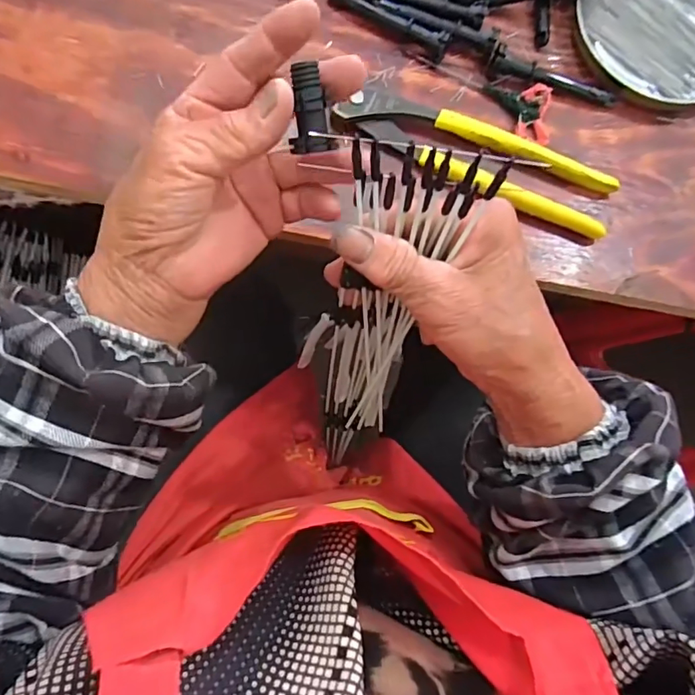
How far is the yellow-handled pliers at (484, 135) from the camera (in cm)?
35.4
